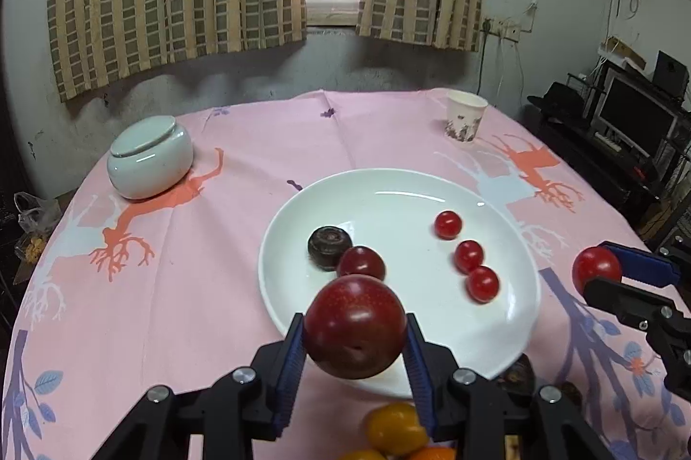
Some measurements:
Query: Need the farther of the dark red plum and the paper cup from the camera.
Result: paper cup
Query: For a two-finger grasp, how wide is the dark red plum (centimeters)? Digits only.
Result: 3.6
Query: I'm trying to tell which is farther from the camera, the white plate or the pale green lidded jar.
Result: pale green lidded jar
